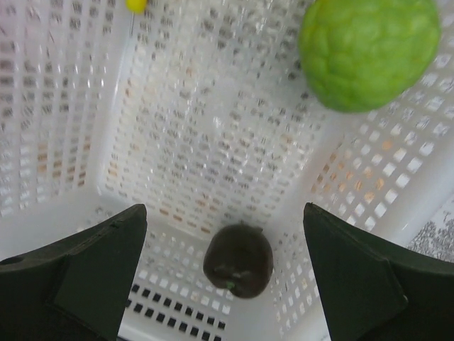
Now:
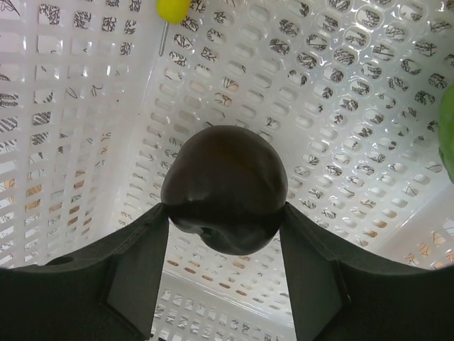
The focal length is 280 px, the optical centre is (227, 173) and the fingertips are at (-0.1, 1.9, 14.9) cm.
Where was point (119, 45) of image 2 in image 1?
[102, 30]
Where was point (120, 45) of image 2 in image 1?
[103, 30]
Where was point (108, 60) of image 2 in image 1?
[94, 45]
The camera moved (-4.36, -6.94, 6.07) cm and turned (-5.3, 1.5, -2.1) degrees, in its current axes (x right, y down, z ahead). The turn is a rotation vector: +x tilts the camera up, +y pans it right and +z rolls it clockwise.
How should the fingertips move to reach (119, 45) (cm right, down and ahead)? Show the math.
Match in image 1: (102, 30)
Lens distortion: small
Corrected for the turn = (102, 30) rotated by (5.3, -1.5, 2.1) degrees = (92, -12)
Parallax in y = -12 - 45 = -57 px
Pixels from centre = -12 - 173 = -185 px
Depth = (focal length * move down - pixels from centre * move ahead) / parallax = (280 * (-6.94) - (-185) * 6.07) / (-57) = (-1943.2 - (-1122.95)) / (-57) = -820.25 / (-57) = 14.4 cm
Right of the camera = (x - centre x) * depth / focal length = (119 - 227) * 14.4 / 280 = -5.6 cm
Down from the camera = (y - centre y) * depth / focal length = (45 - 173) * 14.4 / 280 = -6.6 cm
Offset = (right, down, depth) - fingertips = (-5.6, -6.6, 14.4) - (-0.1, 1.9, 14.9) = (-5.5, -8.5, -0.5) cm
Between the fingers? no
